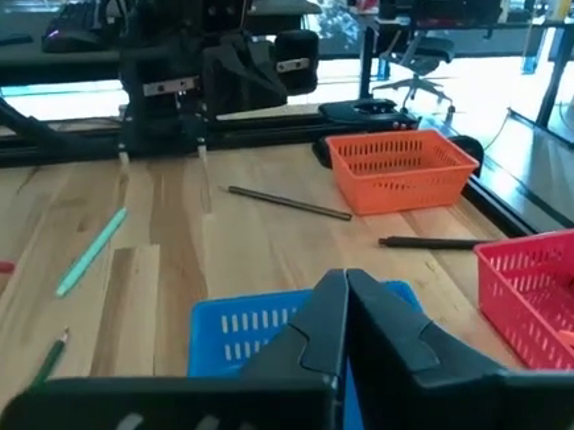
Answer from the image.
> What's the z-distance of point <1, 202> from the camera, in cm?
The camera is 50.1 cm from point <1, 202>.
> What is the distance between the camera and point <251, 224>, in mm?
Its depth is about 462 mm.
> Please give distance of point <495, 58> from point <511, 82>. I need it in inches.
~12.1 in
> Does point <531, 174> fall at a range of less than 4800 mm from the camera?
yes
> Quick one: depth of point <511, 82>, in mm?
3469 mm or so.
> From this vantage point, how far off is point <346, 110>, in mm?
I'd say 607 mm.
